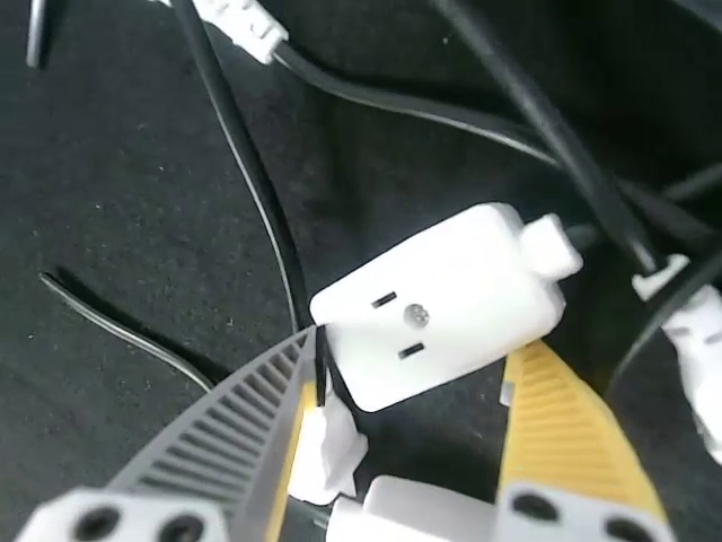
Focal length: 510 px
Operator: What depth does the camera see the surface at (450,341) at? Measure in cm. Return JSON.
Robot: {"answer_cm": 12.1}
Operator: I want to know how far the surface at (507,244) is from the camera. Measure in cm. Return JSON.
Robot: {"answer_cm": 11.2}
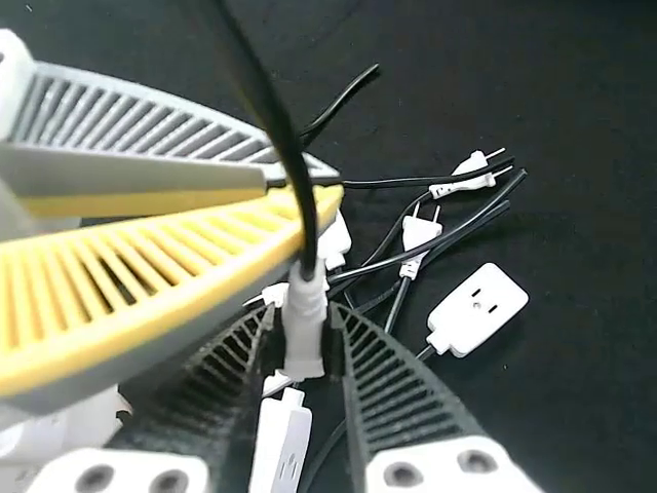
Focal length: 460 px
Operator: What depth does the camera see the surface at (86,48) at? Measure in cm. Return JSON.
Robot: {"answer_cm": 37.7}
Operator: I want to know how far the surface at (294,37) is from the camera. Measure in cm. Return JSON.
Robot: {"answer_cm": 35.7}
